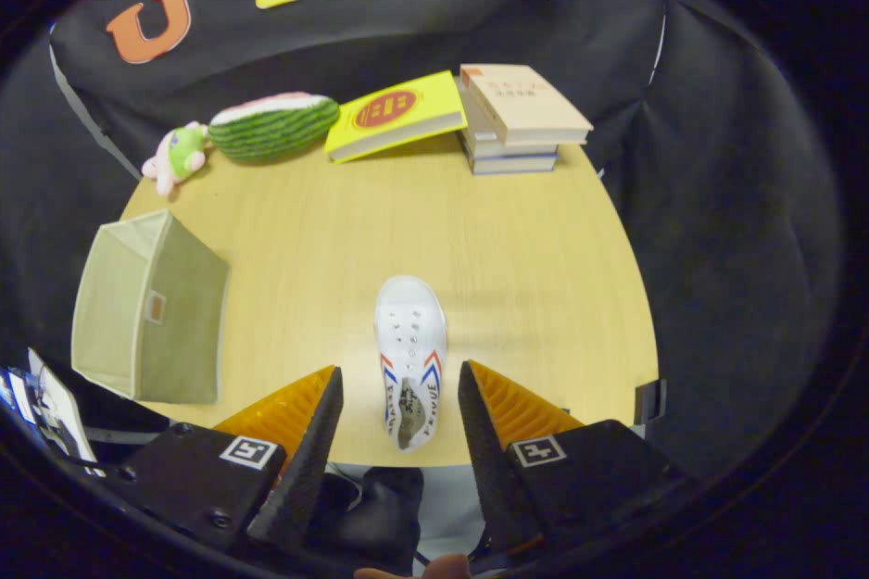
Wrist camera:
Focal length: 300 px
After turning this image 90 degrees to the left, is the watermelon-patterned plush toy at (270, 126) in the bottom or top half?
Bottom.
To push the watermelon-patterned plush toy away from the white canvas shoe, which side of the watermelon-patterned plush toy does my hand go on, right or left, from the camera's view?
Right.
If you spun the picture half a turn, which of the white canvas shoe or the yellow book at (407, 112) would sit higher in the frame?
The white canvas shoe.
